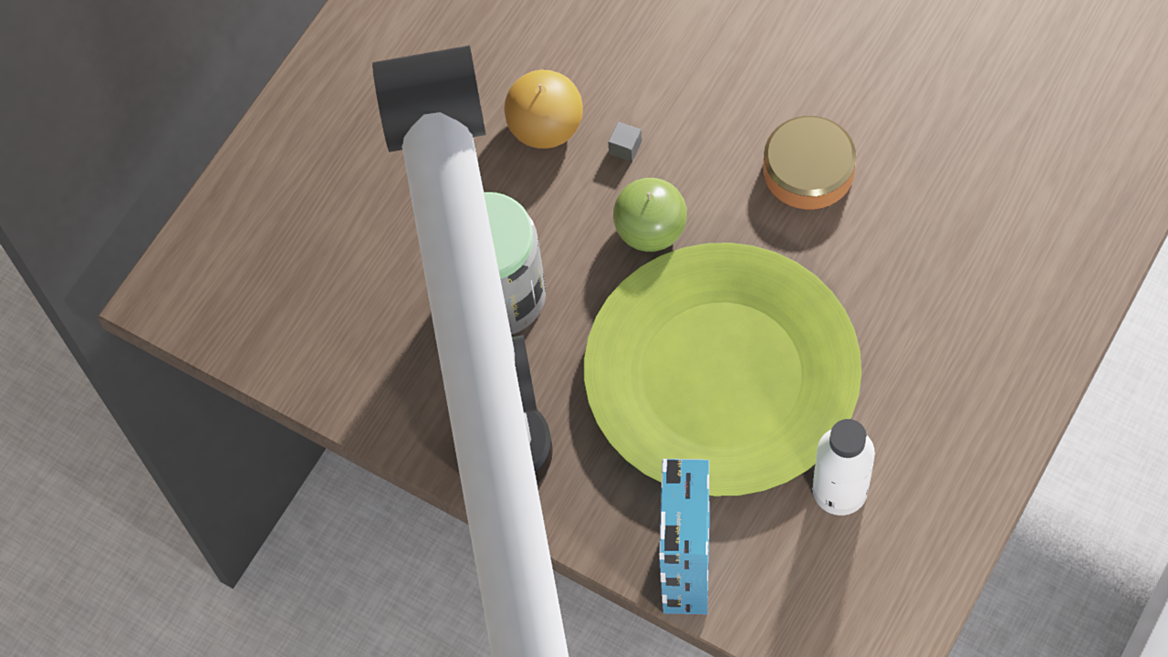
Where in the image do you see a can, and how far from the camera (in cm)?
[809,162], 199.5 cm

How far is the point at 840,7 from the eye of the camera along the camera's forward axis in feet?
6.907

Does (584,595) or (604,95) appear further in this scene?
(584,595)

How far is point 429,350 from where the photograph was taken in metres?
1.974

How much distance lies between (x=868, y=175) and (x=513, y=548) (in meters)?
0.756

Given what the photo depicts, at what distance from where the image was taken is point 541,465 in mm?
1889

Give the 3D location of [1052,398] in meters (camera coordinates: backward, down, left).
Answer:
(-1.922, 0.062, -0.415)

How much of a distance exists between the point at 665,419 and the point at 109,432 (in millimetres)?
1190

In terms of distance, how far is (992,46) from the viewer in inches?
81.81

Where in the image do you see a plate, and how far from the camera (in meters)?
(722, 365), 1.948 meters

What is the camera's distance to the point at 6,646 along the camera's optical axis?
9.087ft

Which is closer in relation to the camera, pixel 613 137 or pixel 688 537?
pixel 688 537

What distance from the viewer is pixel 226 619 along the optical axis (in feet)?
9.086

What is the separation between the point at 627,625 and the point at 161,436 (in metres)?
0.681

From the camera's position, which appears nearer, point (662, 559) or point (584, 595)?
point (662, 559)

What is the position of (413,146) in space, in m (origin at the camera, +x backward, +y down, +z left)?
(-1.472, -0.123, 0.115)

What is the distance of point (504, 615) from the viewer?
4.565 ft

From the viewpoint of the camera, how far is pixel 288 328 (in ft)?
6.534

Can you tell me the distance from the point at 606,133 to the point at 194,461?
28.23 inches
